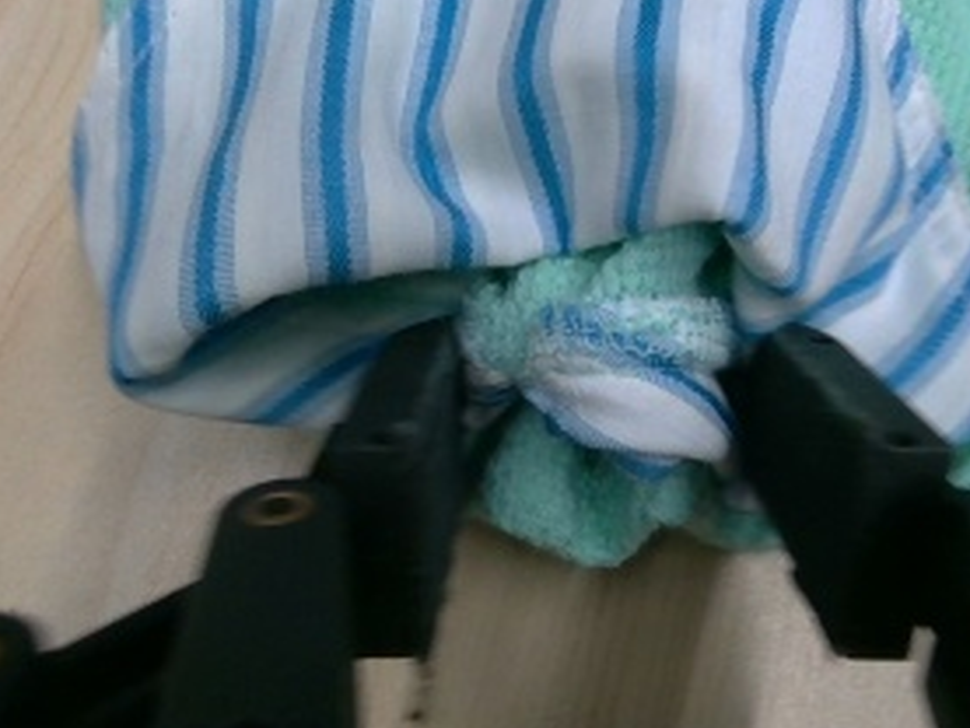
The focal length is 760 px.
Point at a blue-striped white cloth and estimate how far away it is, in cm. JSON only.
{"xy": [449, 96], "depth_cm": 7.9}
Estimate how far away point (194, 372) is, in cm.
8.6
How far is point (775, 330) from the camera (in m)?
0.085
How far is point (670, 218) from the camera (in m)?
0.077
